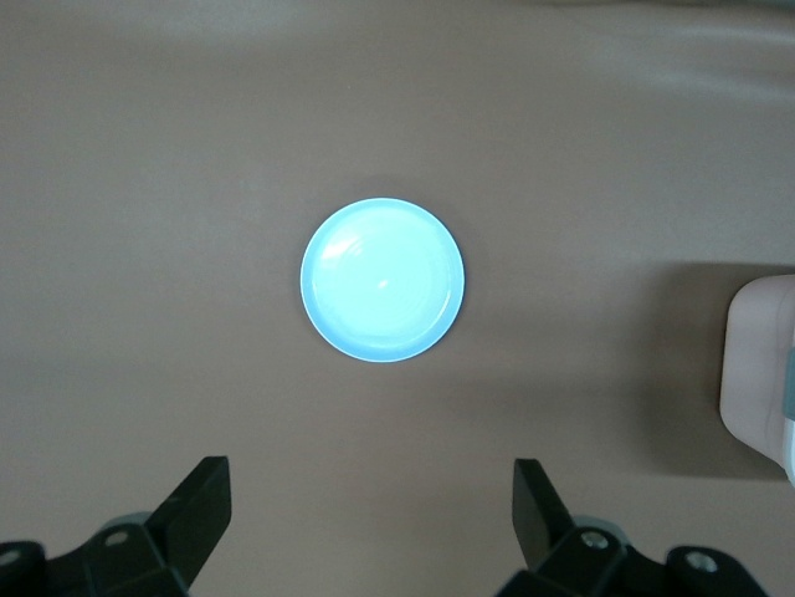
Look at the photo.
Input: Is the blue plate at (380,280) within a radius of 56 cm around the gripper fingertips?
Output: Yes
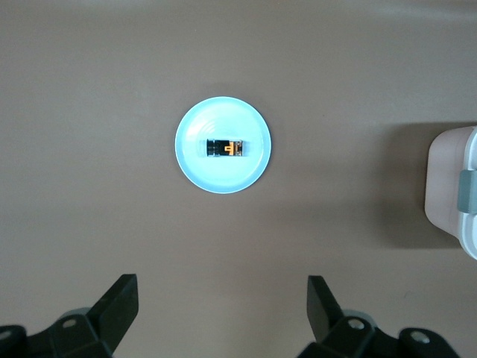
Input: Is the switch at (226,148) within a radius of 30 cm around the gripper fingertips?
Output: No
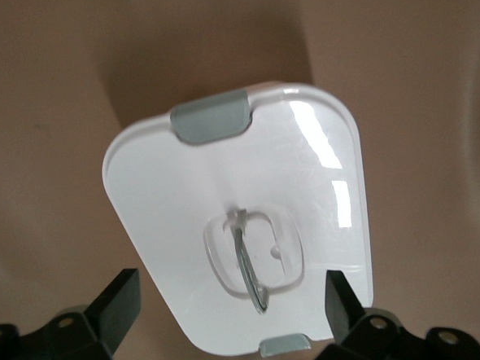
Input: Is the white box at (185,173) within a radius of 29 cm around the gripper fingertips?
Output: Yes
